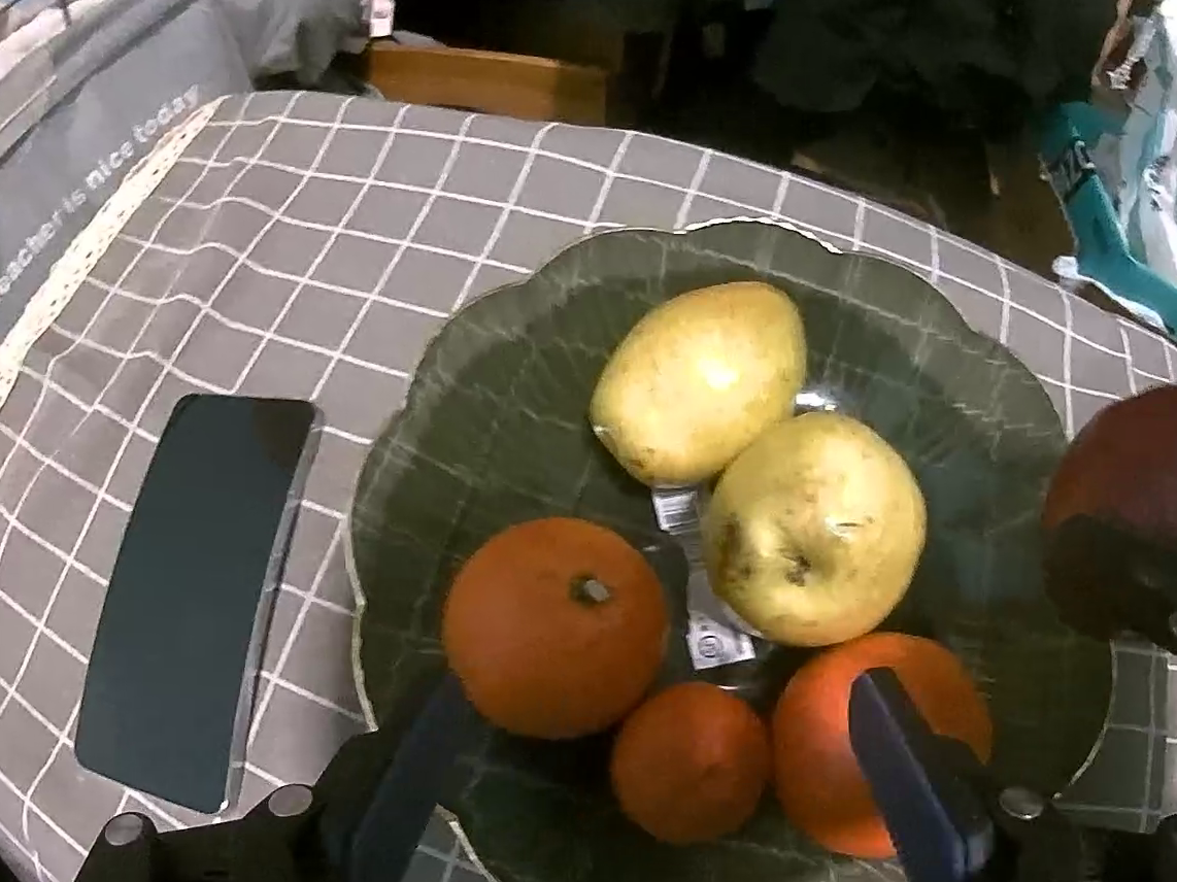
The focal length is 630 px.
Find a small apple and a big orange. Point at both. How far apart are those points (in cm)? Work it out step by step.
Small apple: at (814, 519), depth ≈ 15.1 cm
Big orange: at (557, 617), depth ≈ 15.1 cm
Difference across the image ≈ 6.7 cm
Depth difference = 15.1 − 15.1 = 0.0 cm
Straight-line distance = √(difference across the image² + depth difference²) = √(6.7² + 0.0²) = 6.7 cm
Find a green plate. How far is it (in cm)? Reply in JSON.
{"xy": [489, 445], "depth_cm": 21.3}
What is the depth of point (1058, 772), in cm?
14.7
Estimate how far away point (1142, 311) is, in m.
0.38
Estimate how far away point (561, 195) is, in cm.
26.7
